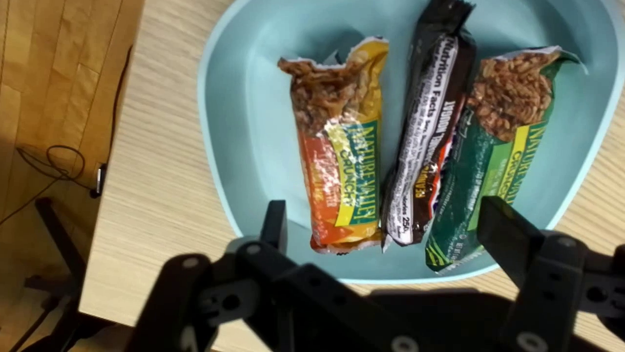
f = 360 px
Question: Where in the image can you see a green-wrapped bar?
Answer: (492, 161)

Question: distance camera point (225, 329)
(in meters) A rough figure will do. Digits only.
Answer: 0.33

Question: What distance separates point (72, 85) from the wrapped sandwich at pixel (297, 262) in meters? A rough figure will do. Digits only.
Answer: not in the image

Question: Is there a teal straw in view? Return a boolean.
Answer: false

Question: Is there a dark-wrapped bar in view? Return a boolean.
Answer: true

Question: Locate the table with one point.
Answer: (164, 161)

